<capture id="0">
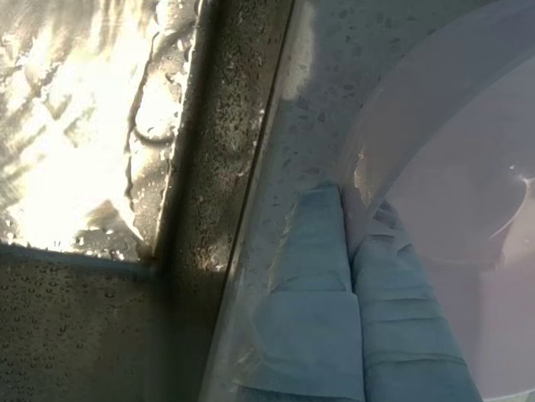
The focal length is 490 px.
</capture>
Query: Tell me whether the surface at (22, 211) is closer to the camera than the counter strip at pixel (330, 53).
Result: no
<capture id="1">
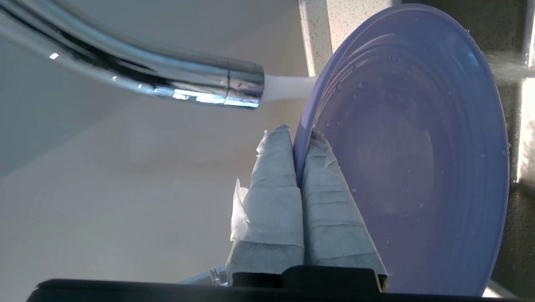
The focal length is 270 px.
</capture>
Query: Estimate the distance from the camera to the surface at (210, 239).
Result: 18.9 inches from the camera.
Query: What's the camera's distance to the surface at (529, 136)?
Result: About 15.5 inches from the camera.
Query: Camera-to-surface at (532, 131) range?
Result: 15.4 inches or so.
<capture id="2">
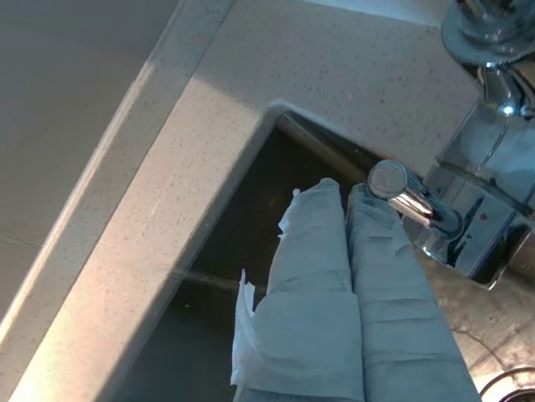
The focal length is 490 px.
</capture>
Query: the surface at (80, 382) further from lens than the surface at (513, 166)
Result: yes
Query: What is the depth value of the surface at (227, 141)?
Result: Close to 18.5 inches.
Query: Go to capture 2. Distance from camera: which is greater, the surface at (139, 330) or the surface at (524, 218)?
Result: It's the surface at (139, 330).
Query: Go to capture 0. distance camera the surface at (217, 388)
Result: About 8.6 inches.
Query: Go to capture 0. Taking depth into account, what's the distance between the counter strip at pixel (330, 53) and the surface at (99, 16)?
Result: Around 9.8 inches.
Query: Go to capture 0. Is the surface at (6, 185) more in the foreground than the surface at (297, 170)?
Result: no
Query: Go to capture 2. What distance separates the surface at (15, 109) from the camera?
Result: It's 20.7 inches away.
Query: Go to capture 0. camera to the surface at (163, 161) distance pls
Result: 15.8 inches or so.
